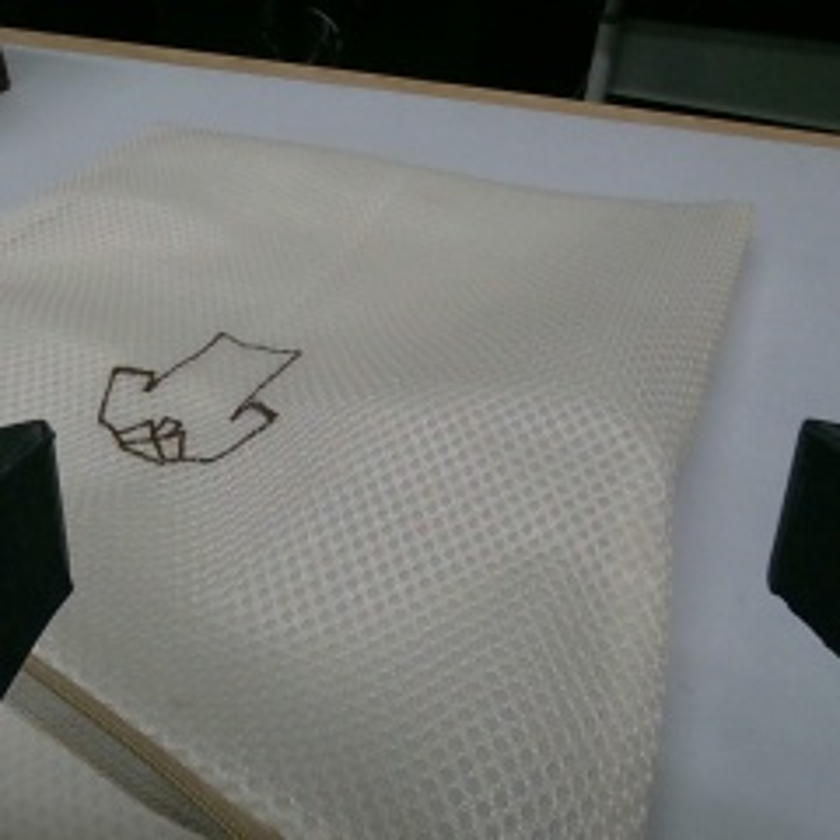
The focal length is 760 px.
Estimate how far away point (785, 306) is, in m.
0.277
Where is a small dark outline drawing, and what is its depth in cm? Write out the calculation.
Location: (152, 439)
Endpoints: (110, 432), (273, 379)
Apparent size = sqrt((273 - 110)^2 + (432 - 379)^2) = 171 px
Real size ≈ 5.3 cm
Distance from the camera = focal length * real size / apparent size = 760 * 5.3 / 171 = 23.6 cm
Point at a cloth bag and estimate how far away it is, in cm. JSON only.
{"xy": [358, 358], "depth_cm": 25.4}
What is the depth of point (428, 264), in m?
0.297
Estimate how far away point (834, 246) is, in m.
0.309
